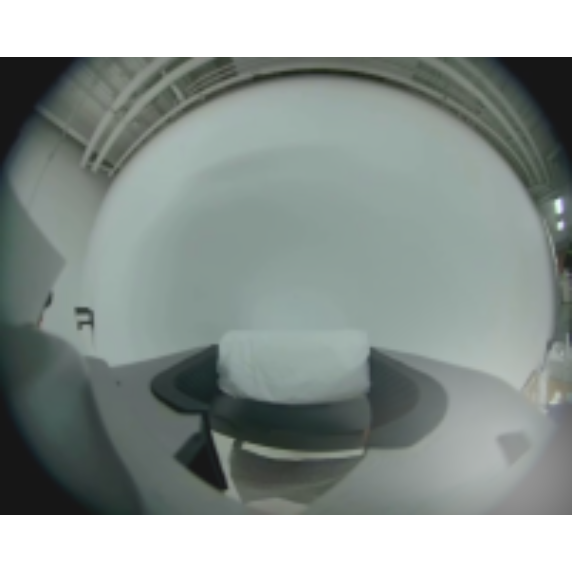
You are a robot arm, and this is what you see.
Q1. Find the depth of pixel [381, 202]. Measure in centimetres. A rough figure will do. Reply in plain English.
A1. Measured from the camera, pixel [381, 202] is 17 centimeters away.

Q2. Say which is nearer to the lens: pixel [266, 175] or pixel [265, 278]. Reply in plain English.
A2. Between pixel [266, 175] and pixel [265, 278], the one that comes first in depth is pixel [265, 278].

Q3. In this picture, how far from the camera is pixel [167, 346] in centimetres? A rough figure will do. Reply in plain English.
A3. From the viewpoint of this photo, pixel [167, 346] is 19 centimeters away.

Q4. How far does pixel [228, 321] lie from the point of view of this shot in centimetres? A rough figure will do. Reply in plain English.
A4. Pixel [228, 321] lies at roughly 18 centimeters from the camera.

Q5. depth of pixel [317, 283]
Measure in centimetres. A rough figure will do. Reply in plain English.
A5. The estimated depth of pixel [317, 283] from the camera is 17 centimeters.

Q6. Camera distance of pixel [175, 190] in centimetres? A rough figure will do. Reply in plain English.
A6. Pixel [175, 190] has a depth from the camera of 25 centimeters.

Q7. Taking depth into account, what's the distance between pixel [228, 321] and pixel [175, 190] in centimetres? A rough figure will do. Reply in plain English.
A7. The real-world distance between pixel [228, 321] and pixel [175, 190] is approximately 37 centimeters.

